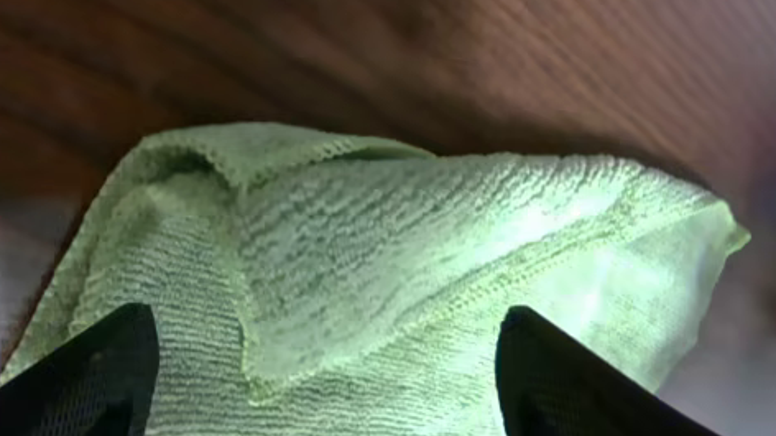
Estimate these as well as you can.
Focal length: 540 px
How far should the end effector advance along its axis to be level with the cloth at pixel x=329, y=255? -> 1.9 centimeters
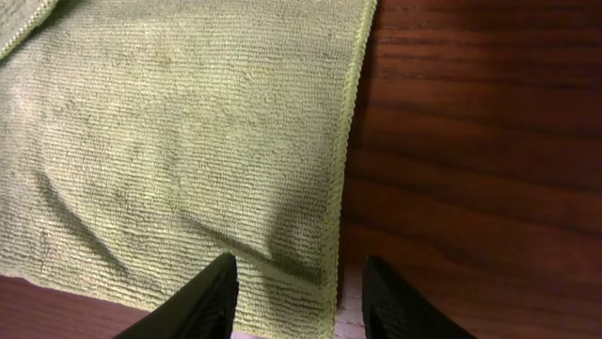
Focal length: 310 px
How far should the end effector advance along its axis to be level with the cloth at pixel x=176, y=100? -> 7.1 centimeters
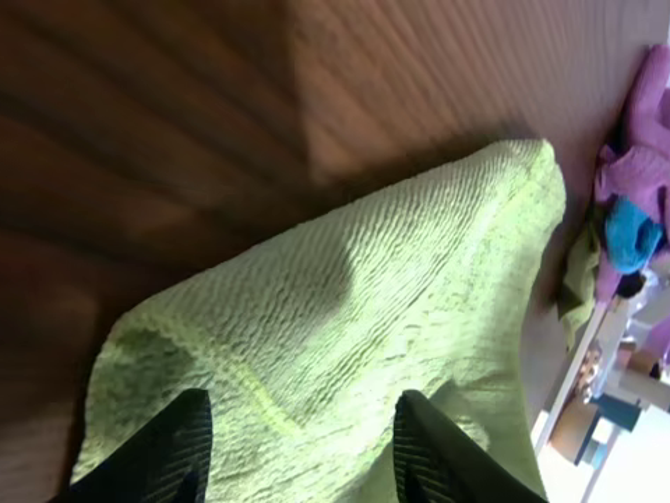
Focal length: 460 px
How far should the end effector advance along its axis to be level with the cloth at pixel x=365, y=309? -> 3.2 centimeters
